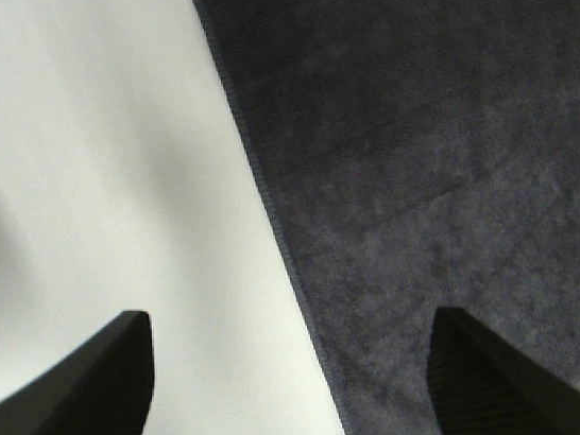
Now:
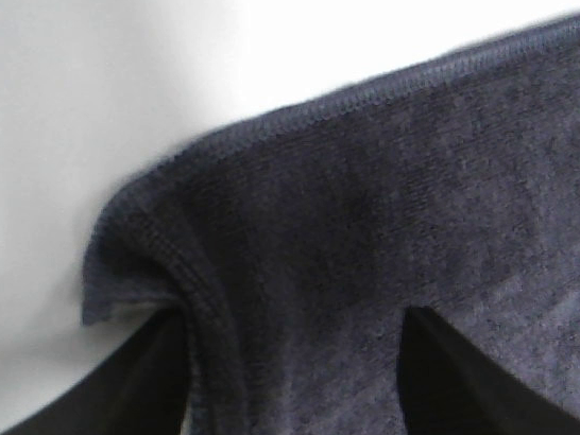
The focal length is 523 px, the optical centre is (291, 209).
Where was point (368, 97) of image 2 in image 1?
out of view
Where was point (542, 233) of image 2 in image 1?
out of view
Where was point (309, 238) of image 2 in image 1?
out of view
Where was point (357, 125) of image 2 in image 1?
out of view
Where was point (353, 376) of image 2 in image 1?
out of view
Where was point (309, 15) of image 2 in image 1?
out of view
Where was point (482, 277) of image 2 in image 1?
out of view
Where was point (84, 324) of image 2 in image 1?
out of view
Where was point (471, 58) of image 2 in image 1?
out of view
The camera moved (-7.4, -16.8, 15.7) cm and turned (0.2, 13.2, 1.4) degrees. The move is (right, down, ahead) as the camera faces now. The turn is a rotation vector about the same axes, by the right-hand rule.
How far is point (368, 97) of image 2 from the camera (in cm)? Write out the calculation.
Same point in image 1: out of view, so can't triangulate
Depth by eye ≈ 13.4 cm
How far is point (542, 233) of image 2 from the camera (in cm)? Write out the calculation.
Same point in image 1: out of view, so can't triangulate
Depth by eye ≈ 16.5 cm
